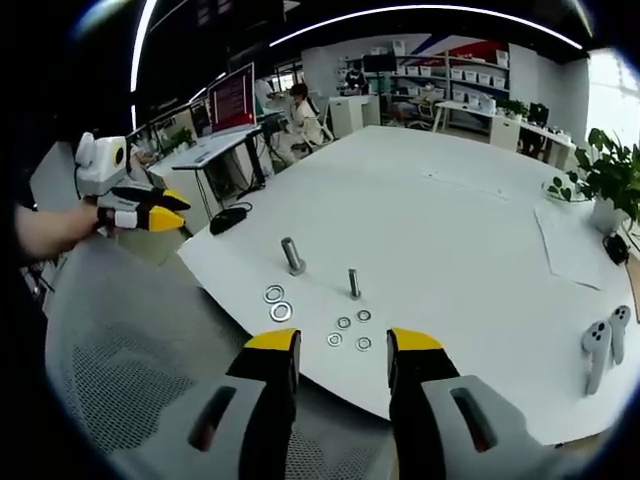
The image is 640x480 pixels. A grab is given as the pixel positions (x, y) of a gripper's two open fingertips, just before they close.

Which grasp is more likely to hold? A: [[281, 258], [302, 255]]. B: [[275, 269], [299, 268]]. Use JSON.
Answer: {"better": "A", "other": "misses"}

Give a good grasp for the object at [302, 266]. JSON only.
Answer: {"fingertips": [[287, 267], [298, 243]]}

